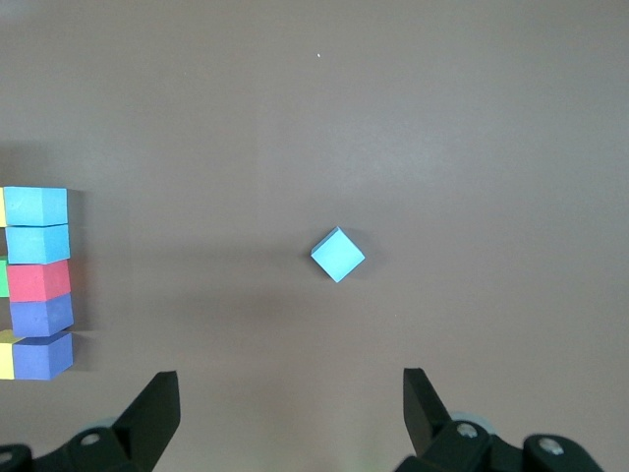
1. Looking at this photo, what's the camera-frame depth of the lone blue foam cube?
Roughly 591 millimetres.
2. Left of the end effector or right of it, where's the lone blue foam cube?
Right.
